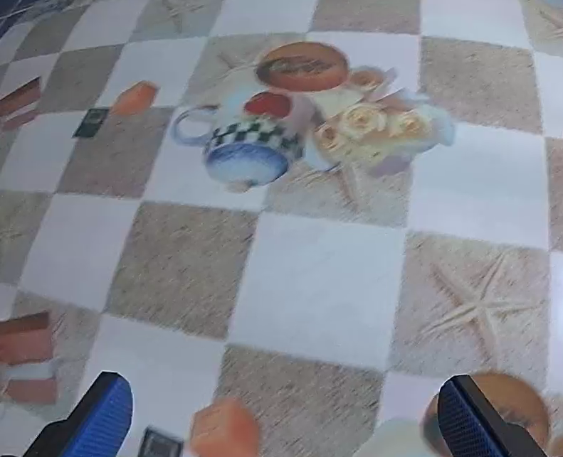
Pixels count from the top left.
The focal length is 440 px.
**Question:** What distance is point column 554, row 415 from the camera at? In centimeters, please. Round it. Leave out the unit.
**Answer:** 14

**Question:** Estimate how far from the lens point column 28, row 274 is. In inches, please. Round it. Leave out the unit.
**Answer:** 9

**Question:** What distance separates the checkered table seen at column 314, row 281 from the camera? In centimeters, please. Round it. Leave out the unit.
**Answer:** 18

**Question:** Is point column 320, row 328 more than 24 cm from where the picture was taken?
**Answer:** no

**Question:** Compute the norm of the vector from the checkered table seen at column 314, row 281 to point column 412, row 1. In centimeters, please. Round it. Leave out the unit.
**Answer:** 19

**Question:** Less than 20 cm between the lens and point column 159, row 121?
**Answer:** no

